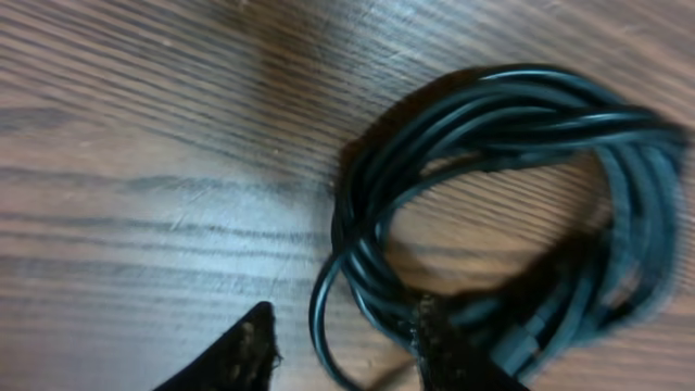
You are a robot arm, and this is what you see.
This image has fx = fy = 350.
closer: the surface at 135,37 or the surface at 624,253: surface at 135,37
d(the surface at 624,253, the surface at 502,63) (centimeters): 9
measured depth of the surface at 184,206 (centimeters): 12
the surface at 414,17 depth value (centimeters): 10
measured depth of the surface at 502,63 (centimeters): 11
camera-to-surface at 58,152 distance (centimeters): 11
estimated depth of the surface at 115,83 (centimeters): 10
